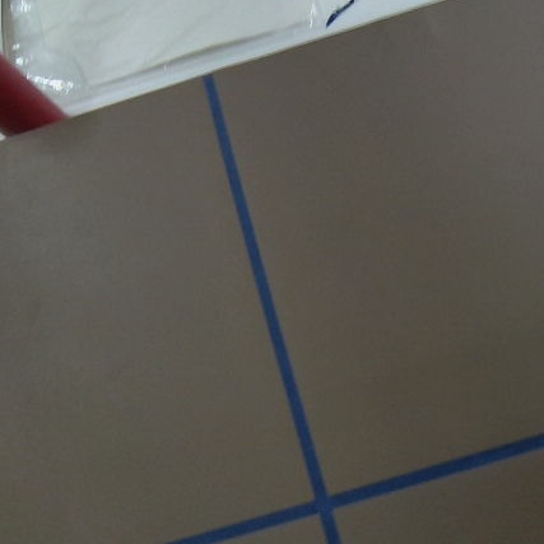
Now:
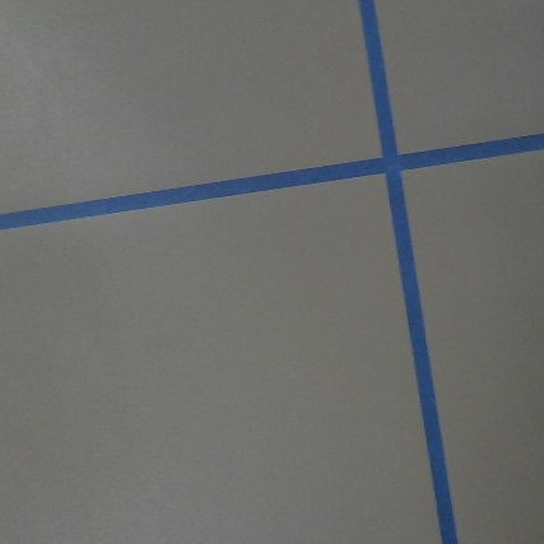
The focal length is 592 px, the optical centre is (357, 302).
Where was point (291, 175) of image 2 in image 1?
[240, 525]
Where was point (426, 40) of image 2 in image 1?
[338, 395]
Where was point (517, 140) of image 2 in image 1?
[426, 470]
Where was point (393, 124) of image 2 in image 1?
[320, 469]
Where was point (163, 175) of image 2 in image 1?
[134, 539]
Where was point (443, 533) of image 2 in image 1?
out of view
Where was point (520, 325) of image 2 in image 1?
out of view
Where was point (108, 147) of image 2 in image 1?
[89, 519]
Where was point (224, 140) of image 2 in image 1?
[183, 502]
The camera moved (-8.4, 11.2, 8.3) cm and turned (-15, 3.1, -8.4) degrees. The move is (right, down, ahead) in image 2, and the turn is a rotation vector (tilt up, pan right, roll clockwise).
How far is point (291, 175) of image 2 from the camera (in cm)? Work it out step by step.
Same point in image 1: (240, 525)
Lens distortion: small
With the camera's turn undone = (240, 525) rotated by (15, -3.1, 8.4) degrees = (195, 342)
Parallax in y = 342 - 175 = 167 px
Pixels from centre = 342 - 302 = 40 px
Depth = (focal length × move down - pixels from centre × move ahead) / parallax = (592 × 11.2 - 40 × 8.3) / 167 = (6630.4 - 332) / 167 = 6298.4 / 167 = 37.7 cm
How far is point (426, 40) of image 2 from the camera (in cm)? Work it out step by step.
Same point in image 1: (338, 395)
Lens distortion: small
With the camera's turn undone = (338, 395) rotated by (15, -3.1, 8.4) degrees = (304, 233)
Parallax in y = 233 - 40 = 193 px
Pixels from centre = 233 - 302 = -69 px
Depth = (focal length × move down - pixels from centre × move ahead) / parallax = (592 × 11.2 - (-69) × 8.3) / 193 = (6630.4 - (-572.7)) / 193 = 7203.1 / 193 = 37.3 cm
